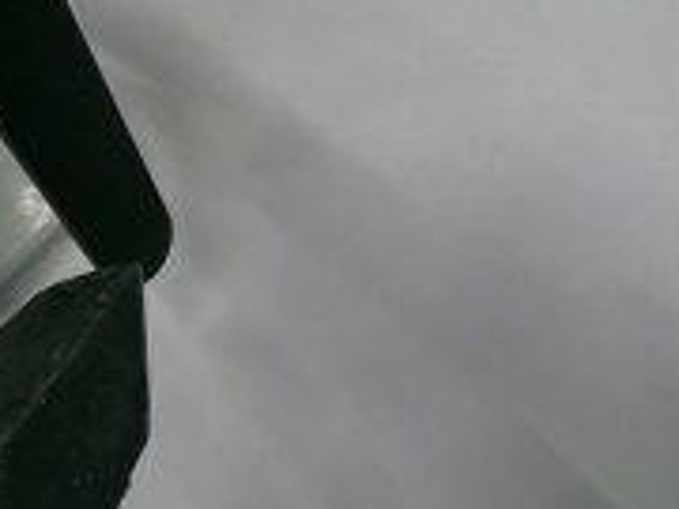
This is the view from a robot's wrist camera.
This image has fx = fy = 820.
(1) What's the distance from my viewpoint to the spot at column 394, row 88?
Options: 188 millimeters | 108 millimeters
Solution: 188 millimeters
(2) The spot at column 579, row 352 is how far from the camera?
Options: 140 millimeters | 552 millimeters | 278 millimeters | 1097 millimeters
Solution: 140 millimeters
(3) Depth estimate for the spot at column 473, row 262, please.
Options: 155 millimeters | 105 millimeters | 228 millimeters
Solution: 155 millimeters
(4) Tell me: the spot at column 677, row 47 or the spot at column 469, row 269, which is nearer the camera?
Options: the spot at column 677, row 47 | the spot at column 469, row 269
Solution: the spot at column 469, row 269
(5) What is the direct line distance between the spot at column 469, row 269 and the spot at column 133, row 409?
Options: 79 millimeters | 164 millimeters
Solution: 79 millimeters
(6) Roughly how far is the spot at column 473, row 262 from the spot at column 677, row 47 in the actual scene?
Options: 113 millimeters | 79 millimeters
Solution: 79 millimeters
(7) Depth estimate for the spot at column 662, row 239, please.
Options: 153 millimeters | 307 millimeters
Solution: 153 millimeters
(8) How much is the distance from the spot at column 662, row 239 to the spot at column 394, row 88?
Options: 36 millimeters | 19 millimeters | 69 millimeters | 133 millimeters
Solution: 69 millimeters
